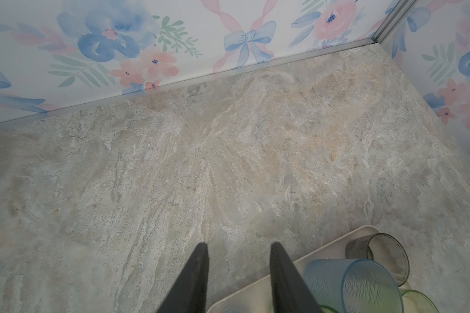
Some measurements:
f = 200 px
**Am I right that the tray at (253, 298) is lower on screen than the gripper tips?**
yes

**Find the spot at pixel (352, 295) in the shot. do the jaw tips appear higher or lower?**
higher

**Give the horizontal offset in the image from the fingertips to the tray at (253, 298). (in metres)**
right 0.02

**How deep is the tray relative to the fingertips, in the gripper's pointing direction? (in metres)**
0.13

